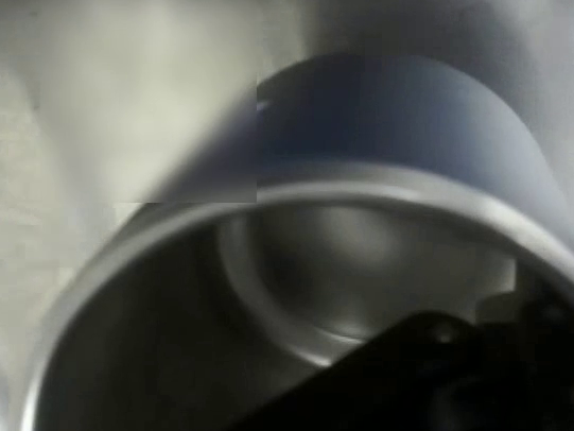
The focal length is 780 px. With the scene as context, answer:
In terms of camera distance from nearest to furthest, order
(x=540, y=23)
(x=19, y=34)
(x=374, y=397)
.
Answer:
(x=374, y=397), (x=540, y=23), (x=19, y=34)

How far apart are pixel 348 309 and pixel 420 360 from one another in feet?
0.32

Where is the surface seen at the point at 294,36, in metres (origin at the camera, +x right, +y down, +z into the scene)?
(0.002, -0.050, 0.219)

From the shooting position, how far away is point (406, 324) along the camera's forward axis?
122 millimetres

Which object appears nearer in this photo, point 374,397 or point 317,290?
point 374,397

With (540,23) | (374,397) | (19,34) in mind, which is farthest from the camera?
(19,34)

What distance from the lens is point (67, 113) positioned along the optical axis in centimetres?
25.2

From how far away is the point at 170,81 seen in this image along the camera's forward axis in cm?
23.7

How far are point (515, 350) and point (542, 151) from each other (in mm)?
108

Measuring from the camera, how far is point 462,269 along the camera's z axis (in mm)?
205

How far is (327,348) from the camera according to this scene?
206mm

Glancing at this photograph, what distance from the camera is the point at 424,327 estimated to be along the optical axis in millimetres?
119

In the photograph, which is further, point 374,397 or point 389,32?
point 389,32

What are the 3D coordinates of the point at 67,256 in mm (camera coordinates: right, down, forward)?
(-71, 13, 277)

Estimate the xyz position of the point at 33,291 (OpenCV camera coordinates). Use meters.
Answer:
(-0.085, 0.026, 0.288)

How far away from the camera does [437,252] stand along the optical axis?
20.5 centimetres

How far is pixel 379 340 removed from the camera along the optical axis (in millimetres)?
119

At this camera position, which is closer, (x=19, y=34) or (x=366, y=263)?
(x=366, y=263)

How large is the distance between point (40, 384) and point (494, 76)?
13.9 centimetres

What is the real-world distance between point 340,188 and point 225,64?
133mm

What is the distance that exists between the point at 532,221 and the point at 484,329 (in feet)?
0.10

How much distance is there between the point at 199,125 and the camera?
0.24 m

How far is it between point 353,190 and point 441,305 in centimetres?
11.3
